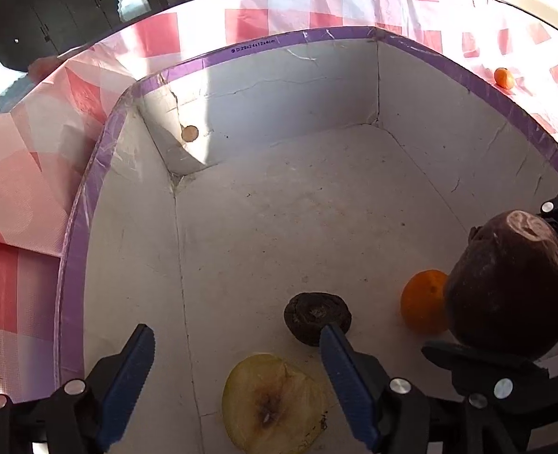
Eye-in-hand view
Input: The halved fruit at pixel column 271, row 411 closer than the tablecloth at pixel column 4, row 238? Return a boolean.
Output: false
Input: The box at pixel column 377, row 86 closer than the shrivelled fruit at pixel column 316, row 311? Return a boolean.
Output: false
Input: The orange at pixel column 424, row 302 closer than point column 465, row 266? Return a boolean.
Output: false
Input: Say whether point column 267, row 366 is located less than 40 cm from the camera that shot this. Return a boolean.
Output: true
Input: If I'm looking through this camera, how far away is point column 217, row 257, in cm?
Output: That's 23.3 cm.
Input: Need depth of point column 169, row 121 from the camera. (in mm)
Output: Its depth is about 253 mm.
